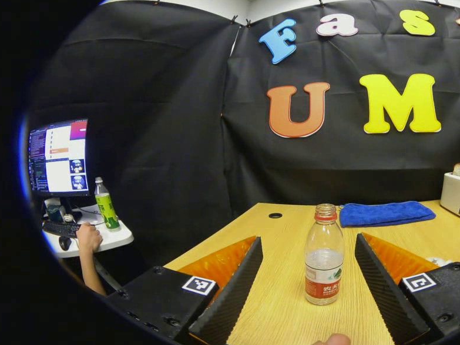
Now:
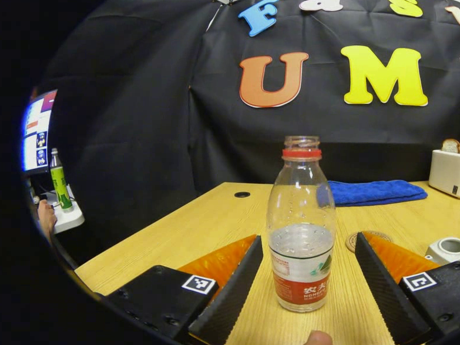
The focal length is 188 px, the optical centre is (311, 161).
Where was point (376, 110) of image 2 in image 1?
[393, 138]
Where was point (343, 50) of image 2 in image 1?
[362, 80]
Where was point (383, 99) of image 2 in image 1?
[400, 127]
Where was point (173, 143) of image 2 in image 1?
[210, 168]
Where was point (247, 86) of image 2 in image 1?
[275, 117]
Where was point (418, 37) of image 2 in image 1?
[432, 59]
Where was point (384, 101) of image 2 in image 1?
[400, 129]
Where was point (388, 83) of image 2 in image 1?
[404, 111]
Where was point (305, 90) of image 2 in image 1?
[329, 120]
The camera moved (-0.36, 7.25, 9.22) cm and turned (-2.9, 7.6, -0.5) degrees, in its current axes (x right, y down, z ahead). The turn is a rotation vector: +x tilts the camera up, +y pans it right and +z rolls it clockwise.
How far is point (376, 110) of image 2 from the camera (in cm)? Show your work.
Same point in image 1: (393, 138)
Lens distortion: too large to triangulate
Estimated depth ≈ 62.6 cm
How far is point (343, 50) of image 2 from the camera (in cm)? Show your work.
Same point in image 1: (362, 80)
Lens distortion: too large to triangulate
Estimated depth ≈ 61.6 cm
